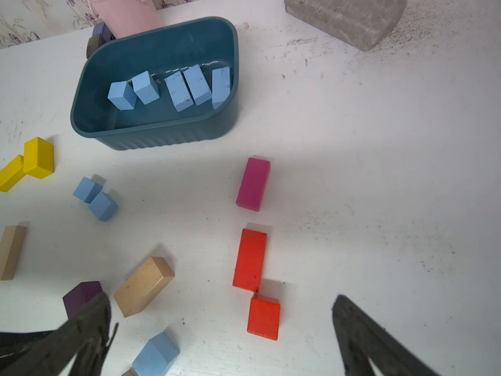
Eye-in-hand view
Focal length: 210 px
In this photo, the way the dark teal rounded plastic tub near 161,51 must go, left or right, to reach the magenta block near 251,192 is right.
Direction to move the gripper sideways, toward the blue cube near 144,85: left.
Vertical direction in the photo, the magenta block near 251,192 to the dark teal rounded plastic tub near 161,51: up.
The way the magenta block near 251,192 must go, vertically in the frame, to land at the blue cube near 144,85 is up.
